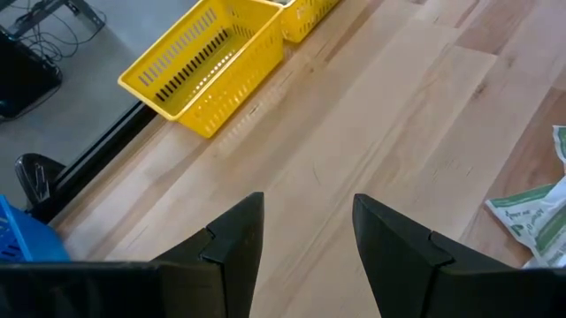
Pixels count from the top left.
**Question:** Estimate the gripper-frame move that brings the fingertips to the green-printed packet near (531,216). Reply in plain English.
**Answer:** In gripper coordinates, the offset from the fingertips to the green-printed packet near (531,216) is 14 cm right, 4 cm down and 6 cm forward.

